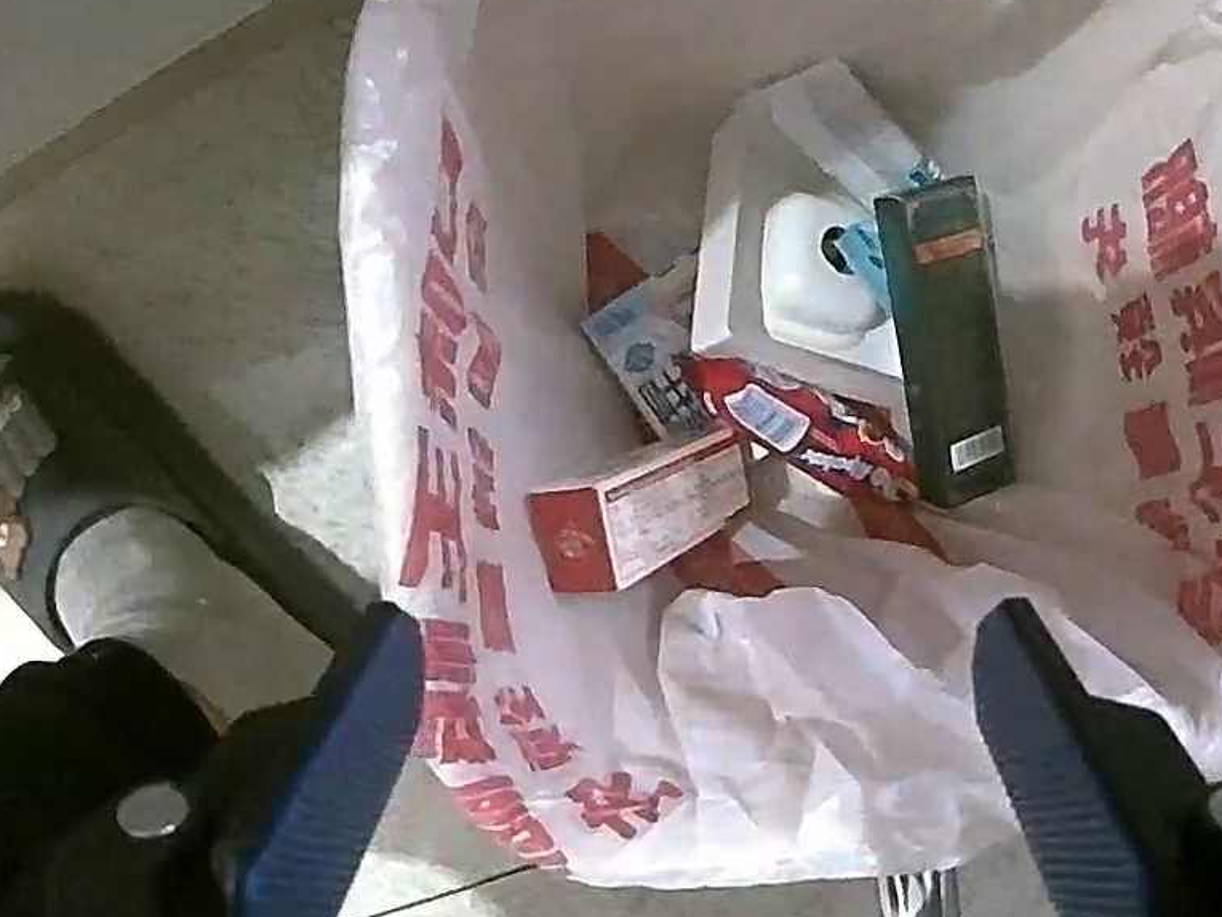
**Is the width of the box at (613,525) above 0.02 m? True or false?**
True.

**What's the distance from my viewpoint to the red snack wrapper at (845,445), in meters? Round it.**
Around 0.37 m.

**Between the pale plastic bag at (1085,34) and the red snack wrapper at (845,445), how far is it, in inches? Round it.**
Around 7 in.

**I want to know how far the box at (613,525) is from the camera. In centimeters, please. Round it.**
Around 28 cm.

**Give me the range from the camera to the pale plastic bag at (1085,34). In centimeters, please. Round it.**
Around 26 cm.

